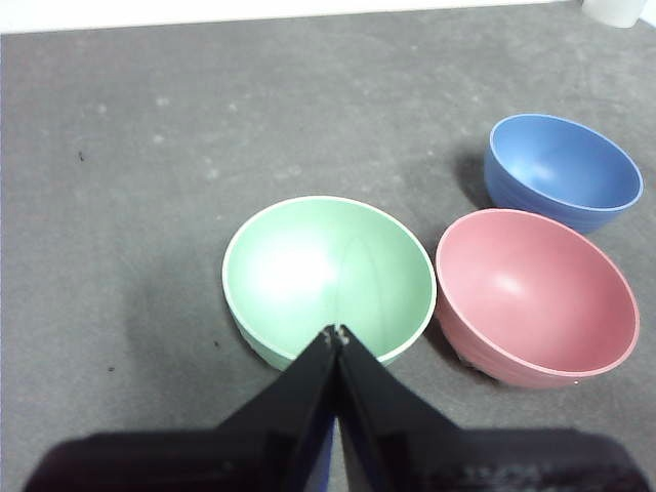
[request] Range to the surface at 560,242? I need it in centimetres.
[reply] ~40.6 centimetres
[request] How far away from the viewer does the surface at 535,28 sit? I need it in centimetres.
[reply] ~87.1 centimetres
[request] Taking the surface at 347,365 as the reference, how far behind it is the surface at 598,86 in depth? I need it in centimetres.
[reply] ~63.5 centimetres
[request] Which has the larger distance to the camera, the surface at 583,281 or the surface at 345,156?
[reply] the surface at 345,156
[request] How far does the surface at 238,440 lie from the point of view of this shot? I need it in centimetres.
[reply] ~5.6 centimetres
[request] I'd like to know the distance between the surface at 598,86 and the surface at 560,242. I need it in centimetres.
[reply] ~47.0 centimetres
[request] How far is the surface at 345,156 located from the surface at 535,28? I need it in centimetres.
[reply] ~57.3 centimetres
